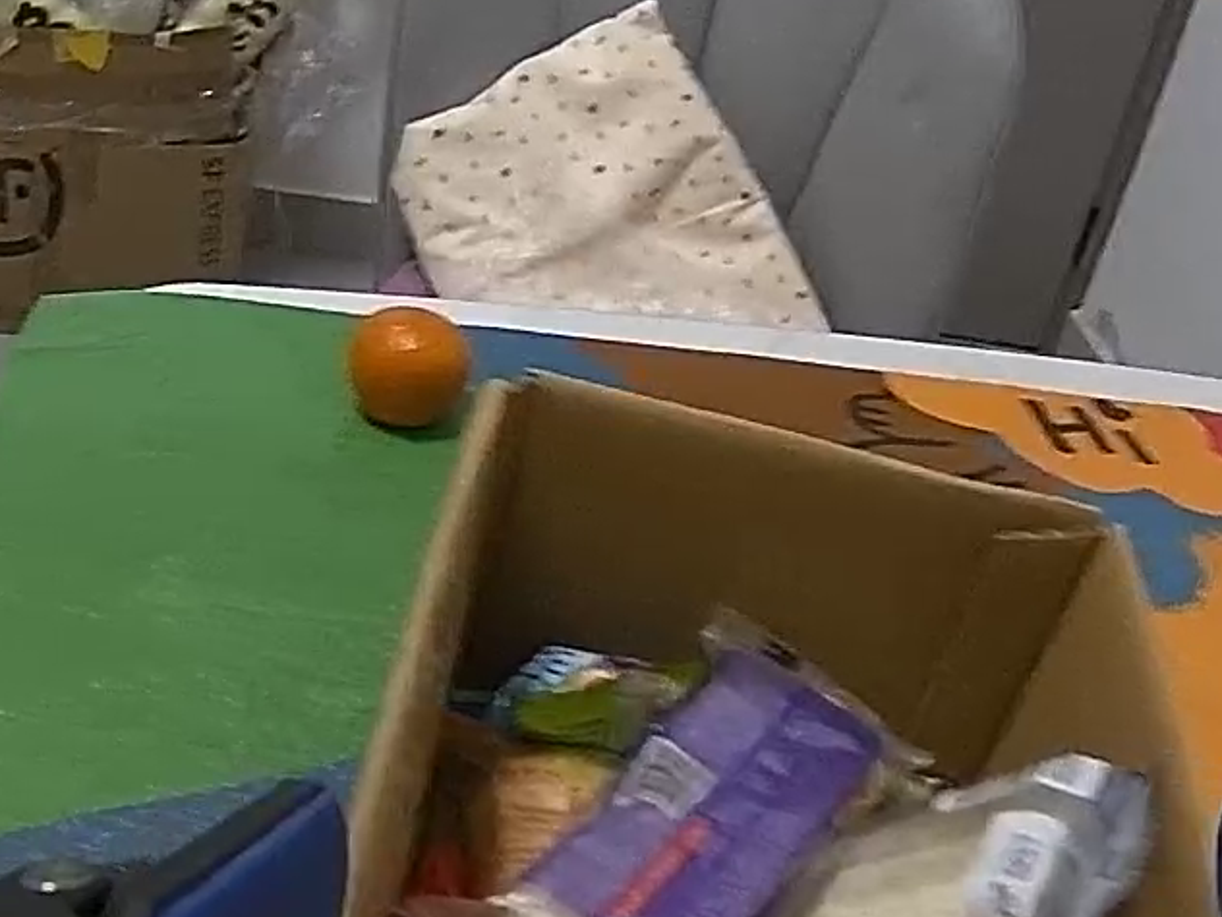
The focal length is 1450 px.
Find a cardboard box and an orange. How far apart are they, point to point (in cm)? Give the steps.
Cardboard box: at (97, 161), depth ≈ 158.2 cm
Orange: at (408, 362), depth ≈ 47.9 cm
Difference in the image plane ≈ 77.6 cm
Depth difference = 158.2 - 47.9 = 110.3 cm
Total distance = √(difference in the image plane² + depth difference²) = √(77.6² + 110.3²) = 134.9 cm
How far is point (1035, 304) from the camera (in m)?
2.362
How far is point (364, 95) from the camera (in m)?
1.865
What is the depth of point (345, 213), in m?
1.939
